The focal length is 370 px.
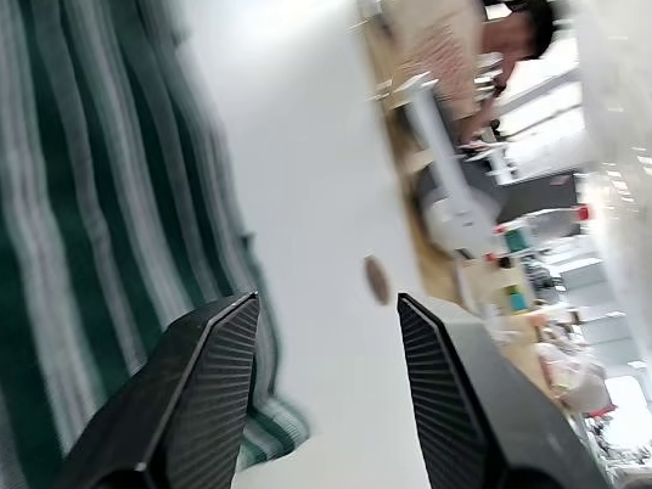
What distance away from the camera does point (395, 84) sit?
2.249 feet

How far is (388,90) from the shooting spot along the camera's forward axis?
0.608 m

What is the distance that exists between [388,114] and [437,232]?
0.608 ft

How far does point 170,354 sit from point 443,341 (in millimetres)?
49

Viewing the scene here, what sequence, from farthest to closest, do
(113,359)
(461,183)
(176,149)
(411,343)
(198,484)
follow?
(461,183)
(176,149)
(113,359)
(411,343)
(198,484)

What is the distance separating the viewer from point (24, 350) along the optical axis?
0.337 ft

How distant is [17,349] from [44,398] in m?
0.015

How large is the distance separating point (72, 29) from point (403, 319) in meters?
0.174

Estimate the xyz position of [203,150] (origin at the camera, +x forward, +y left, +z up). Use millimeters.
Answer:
(196, 62, 48)

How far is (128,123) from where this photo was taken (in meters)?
0.163

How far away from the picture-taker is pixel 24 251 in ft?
0.369

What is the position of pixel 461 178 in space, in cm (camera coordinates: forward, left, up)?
(50.6, -18.3, 8.8)

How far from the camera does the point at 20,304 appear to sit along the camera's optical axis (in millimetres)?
106

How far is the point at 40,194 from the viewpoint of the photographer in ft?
0.407

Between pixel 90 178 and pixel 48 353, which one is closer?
pixel 48 353

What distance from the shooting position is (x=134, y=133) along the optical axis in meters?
0.164

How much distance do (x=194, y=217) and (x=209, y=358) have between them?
12.0 cm

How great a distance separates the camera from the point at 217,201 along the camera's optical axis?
191mm

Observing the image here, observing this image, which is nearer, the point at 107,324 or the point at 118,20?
the point at 107,324

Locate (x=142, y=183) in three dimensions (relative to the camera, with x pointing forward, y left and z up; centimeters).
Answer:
(15.9, 7.6, 2.5)

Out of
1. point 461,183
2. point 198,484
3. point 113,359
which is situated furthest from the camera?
point 461,183

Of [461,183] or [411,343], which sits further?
[461,183]

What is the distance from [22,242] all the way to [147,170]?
0.060m
